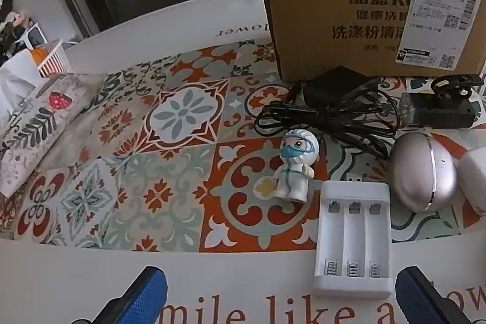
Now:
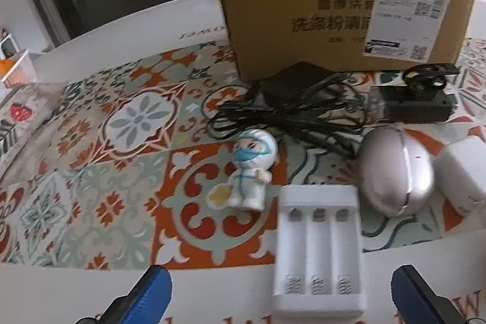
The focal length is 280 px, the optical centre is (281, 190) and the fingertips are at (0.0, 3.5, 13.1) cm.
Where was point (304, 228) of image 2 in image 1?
[342, 219]
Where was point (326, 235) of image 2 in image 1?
[360, 225]
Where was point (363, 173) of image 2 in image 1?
[394, 173]
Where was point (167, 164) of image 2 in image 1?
[214, 156]
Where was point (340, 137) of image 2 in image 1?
[374, 139]
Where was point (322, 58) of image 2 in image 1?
[359, 65]
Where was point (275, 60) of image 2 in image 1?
[316, 63]
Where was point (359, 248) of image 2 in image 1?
[389, 238]
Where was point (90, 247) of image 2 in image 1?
[138, 230]
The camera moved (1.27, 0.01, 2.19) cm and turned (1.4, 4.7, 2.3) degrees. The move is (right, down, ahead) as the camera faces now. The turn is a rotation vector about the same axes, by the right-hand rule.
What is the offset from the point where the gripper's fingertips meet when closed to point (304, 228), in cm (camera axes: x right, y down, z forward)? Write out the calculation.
Match in image 1: (342, 219)
Lens distortion: small
Corrected for the turn = (342, 219) rotated by (-1.4, -4.7, -2.3) degrees = (320, 223)
Shift in x = 320 - 304 = 16 px
Pixels from centre = 320 - 281 = 39 px
Depth = (focal length × move right - pixels from centre × move ahead) / shift = (280 × 1.27 - 39 × 2.19) / 16 = (355.6 - 85.41) / 16 = 270.19 / 16 = 16.9 cm
Right of the camera = (x - centre x) × depth / focal length = (304 - 281) × 16.9 / 280 = 1.4 cm
Down from the camera = (y - centre y) × depth / focal length = (228 - 190) × 16.9 / 280 = 2.3 cm
Offset = (right, down, depth) - fingertips = (1.4, 2.3, 16.9) - (0.0, 3.5, 13.1) = (1.4, -1.2, 3.8) cm
Would the fingertips close on that exact spot? no
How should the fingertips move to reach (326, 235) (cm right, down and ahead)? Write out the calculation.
Match in image 1: (360, 225)
Lens distortion: too large to triangulate
Estimated depth ≈ 15.8 cm
Right of the camera = (x - centre x) × depth / focal length = (326 - 281) × 15.8 / 280 = 2.5 cm
Down from the camera = (y - centre y) × depth / focal length = (235 - 190) × 15.8 / 280 = 2.5 cm
Offset = (right, down, depth) - fingertips = (2.5, 2.5, 15.8) - (0.0, 3.5, 13.1) = (2.5, -1.0, 2.7) cm
Would the fingertips close on that exact spot? no
